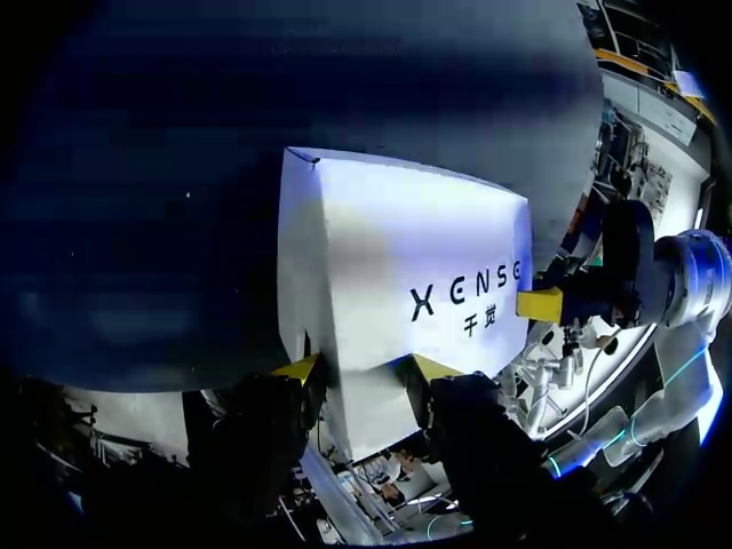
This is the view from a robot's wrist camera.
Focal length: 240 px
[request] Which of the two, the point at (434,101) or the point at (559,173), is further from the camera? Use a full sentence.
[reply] Between the point at (434,101) and the point at (559,173), the more distant from the lens is the point at (559,173).
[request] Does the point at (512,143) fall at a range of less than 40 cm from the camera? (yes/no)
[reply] yes
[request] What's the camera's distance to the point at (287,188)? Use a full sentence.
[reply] The z-distance from the camera to the point at (287,188) is 10.6 cm.
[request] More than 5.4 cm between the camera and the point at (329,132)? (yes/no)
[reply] yes
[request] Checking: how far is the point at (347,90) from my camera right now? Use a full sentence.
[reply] From where the picture was taken, the point at (347,90) is about 10.7 cm away.
